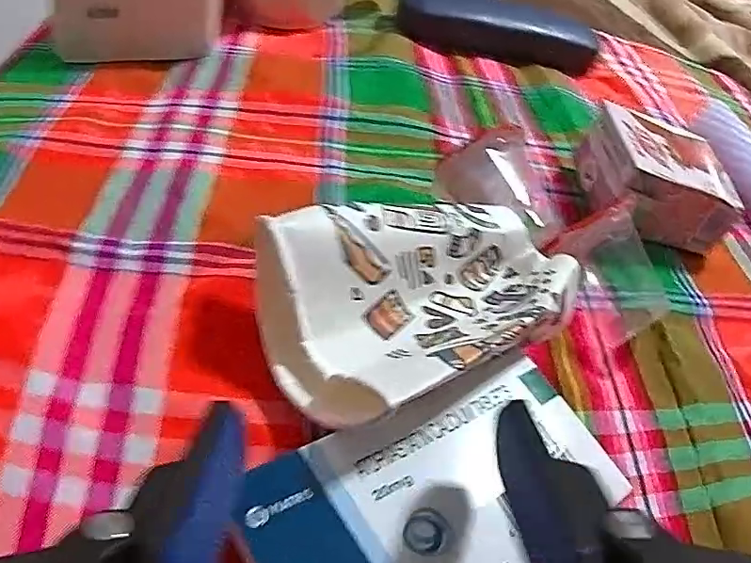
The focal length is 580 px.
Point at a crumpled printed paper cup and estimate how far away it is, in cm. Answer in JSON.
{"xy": [419, 308], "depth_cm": 16.3}
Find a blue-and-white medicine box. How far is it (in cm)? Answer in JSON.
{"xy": [428, 536], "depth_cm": 12.0}
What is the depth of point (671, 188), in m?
0.223
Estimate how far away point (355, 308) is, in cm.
15.8
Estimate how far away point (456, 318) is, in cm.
15.6
